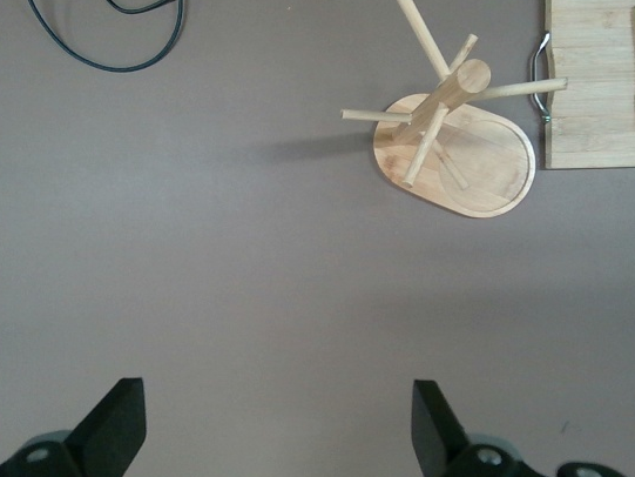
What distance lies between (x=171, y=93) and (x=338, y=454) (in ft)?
1.812

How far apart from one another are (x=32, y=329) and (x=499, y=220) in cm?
67.0

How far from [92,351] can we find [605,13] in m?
0.824

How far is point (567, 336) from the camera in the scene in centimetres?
63.3

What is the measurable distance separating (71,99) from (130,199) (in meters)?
0.159

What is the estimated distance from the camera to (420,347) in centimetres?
63.4

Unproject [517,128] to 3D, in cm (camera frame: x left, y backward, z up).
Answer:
(-26.4, -60.4, 14.5)

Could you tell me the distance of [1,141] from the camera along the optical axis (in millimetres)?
614

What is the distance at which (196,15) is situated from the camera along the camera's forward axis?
0.602m

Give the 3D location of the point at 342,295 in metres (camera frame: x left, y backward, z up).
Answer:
(-0.034, -0.629, -0.078)

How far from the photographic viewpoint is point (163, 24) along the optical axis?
60.3cm

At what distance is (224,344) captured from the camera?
634mm

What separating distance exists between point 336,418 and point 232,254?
27.3 cm

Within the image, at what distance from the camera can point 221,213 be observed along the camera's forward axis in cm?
62.1

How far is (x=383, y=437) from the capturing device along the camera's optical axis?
0.643 metres

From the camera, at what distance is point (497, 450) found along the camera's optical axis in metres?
0.107

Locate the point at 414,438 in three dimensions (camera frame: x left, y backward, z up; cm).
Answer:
(-3.1, -14.7, -6.4)

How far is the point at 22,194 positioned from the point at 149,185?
0.180 m
